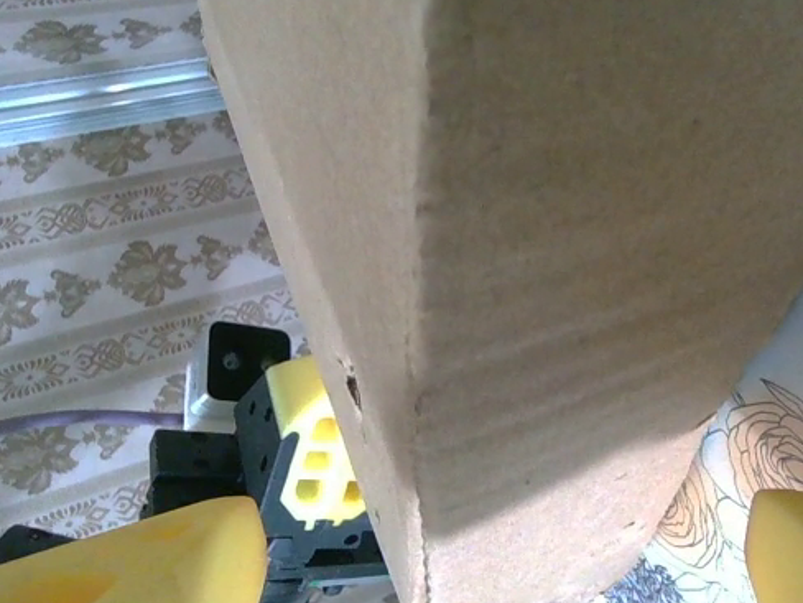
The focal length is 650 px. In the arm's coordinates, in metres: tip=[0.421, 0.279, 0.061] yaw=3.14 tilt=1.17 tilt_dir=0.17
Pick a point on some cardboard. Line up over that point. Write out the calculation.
Cardboard: pixel (556, 126)
Going straight down, the gripper lands at: (520, 520)
Offset right in the image: about 0.011 m
Offset up in the image: about 0.065 m
Image right, in the arm's axes = (cos(yaw), sin(yaw)) = (cos(3.14), sin(3.14)) = (-1.000, 0.002)
Image up, in the arm's axes = (-sin(yaw), cos(yaw)) = (-0.002, -1.000)
Move = offset right * image right + offset up * image up = 0.011 * (-1.000, 0.002) + 0.065 * (-0.002, -1.000) = (-0.011, -0.065) m
Target = tip + move = (0.421, 0.279) + (-0.011, -0.065) = (0.410, 0.214) m
Distance to move = sqrt((-0.011)^2 + (-0.065)^2) = 0.066 m
Lined up before the move (within 0.02 m)? 0.066 >= 0.02, so no
